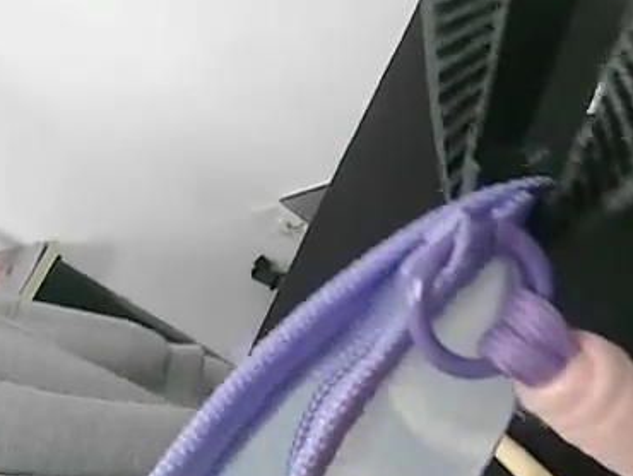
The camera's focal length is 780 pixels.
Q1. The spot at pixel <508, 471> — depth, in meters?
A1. Somewhere near 0.370 m.

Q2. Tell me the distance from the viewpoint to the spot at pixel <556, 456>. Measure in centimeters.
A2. The camera is 35.1 cm from the spot at pixel <556, 456>.

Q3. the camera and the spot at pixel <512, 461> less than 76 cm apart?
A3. Yes

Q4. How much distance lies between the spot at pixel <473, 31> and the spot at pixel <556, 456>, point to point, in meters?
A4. I'd say 0.254 m.

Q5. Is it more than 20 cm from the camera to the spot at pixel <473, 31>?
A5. No

